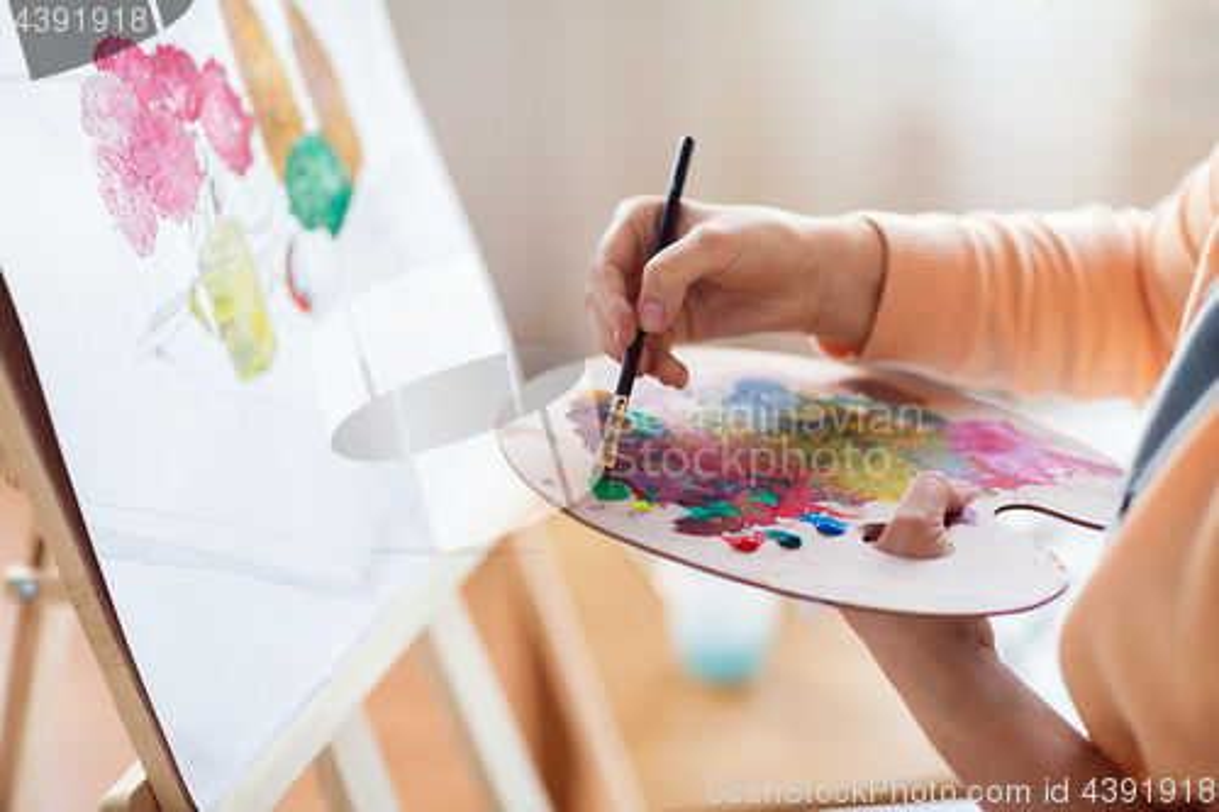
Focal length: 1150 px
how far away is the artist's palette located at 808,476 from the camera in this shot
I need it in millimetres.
About 603 mm
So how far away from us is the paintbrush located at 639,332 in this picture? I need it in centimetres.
About 64 cm
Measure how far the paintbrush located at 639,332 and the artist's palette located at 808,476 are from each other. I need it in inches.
About 5 in
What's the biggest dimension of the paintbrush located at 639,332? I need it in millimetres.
About 190 mm
